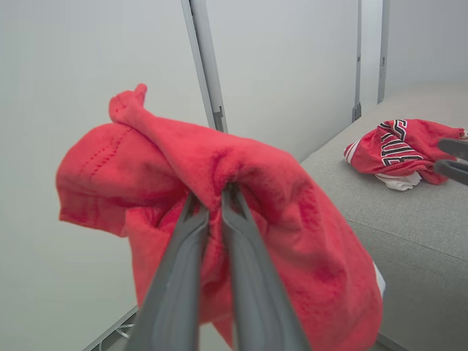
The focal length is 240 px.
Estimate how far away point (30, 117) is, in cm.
42.7
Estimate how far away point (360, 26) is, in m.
1.292
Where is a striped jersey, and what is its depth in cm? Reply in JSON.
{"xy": [397, 146], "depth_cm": 42.2}
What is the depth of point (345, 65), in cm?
125.9
